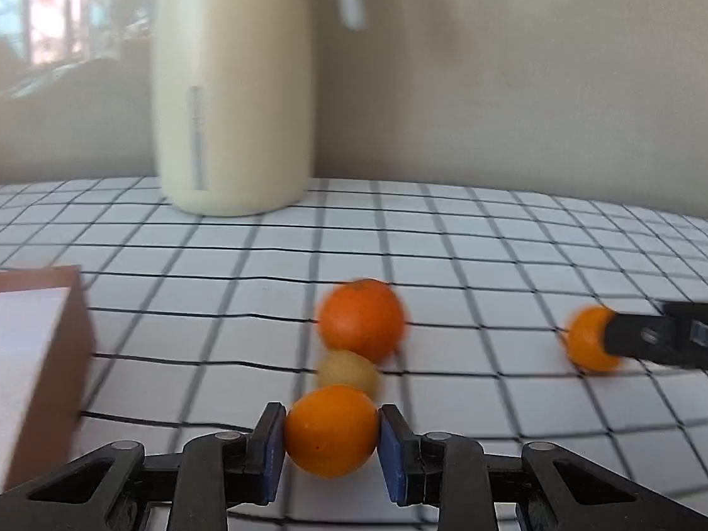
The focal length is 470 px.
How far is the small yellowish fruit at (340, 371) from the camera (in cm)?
18.7
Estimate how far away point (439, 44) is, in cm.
39.9
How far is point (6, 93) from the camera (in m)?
0.42
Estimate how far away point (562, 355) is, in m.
0.23
